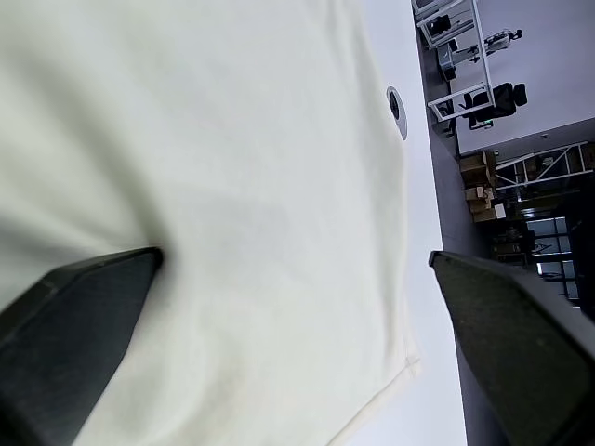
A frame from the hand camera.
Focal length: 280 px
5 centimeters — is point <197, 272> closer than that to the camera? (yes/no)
No.
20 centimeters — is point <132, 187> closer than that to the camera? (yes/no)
Yes.
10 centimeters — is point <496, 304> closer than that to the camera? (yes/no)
Yes.
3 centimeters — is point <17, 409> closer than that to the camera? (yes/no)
No.
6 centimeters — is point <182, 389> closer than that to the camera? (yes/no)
No.
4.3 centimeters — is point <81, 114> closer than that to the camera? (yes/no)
No.
